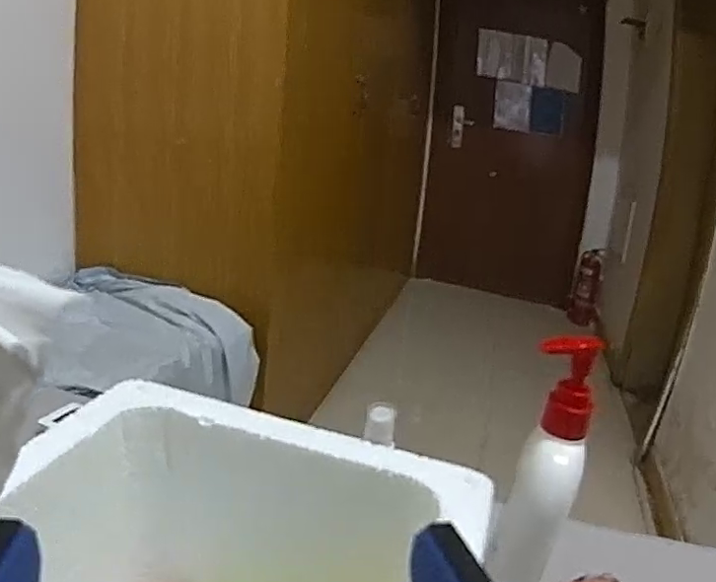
Q: Which is further off, the point at <526, 131> or the point at <156, 104>?
A: I think the point at <526, 131>.
Q: Which is further off, the white foam box at <382, 487> or the point at <464, 165>?
A: I think the point at <464, 165>.
Q: Which is further off, the point at <520, 426> or the point at <130, 111>?
A: I think the point at <520, 426>.
Q: Which is further off, the point at <706, 325> or the point at <166, 565>?
A: I think the point at <706, 325>.
